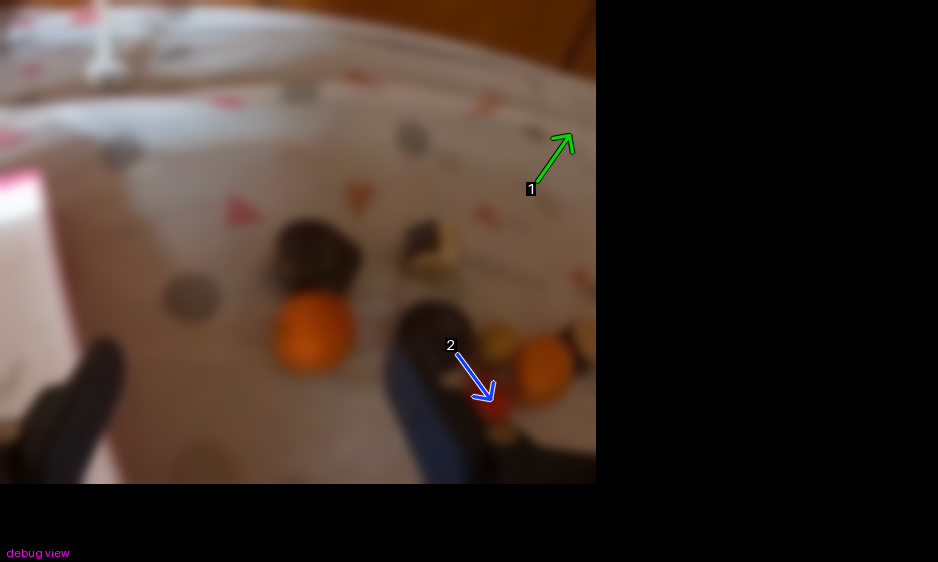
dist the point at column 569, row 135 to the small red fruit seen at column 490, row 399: 29.9 cm.
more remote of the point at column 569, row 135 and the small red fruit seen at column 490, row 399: The point at column 569, row 135.
